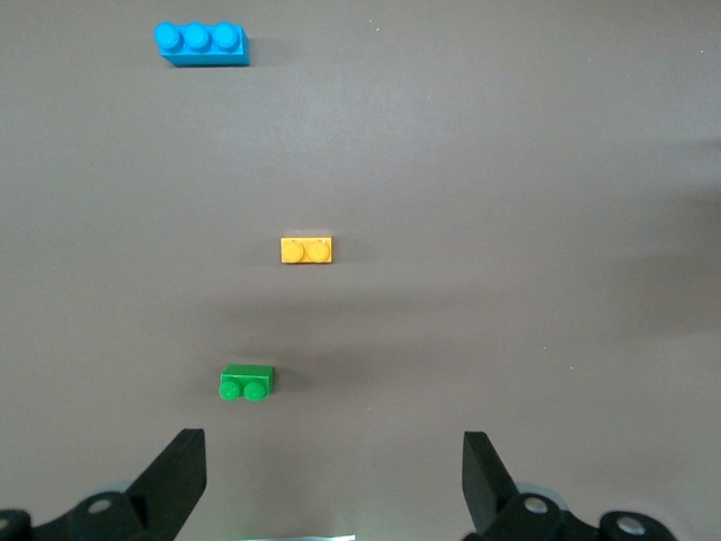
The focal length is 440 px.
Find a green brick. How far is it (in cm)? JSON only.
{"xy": [241, 380], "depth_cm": 57.1}
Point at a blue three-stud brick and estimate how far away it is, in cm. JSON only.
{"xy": [196, 44], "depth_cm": 48.8}
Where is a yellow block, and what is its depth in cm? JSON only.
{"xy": [296, 248], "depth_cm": 53.7}
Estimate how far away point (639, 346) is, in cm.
63.7
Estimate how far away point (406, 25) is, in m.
0.54
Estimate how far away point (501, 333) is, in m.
0.62
